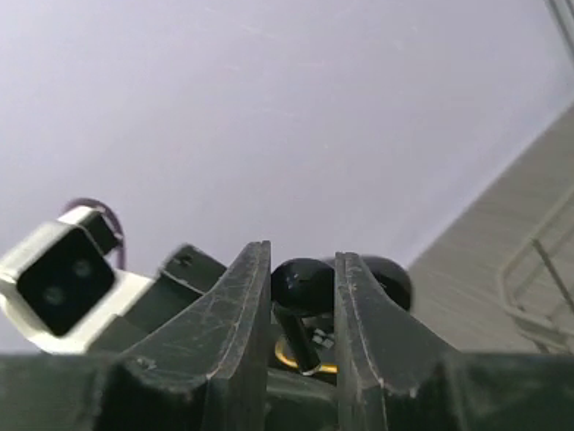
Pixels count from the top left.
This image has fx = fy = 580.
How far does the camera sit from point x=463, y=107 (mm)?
~811 mm
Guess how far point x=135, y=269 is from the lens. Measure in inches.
~26.7 in
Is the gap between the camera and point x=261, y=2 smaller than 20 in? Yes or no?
no
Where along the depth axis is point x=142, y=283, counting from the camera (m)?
~0.287 m
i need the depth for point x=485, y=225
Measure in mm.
~704 mm
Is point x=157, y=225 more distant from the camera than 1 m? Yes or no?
no
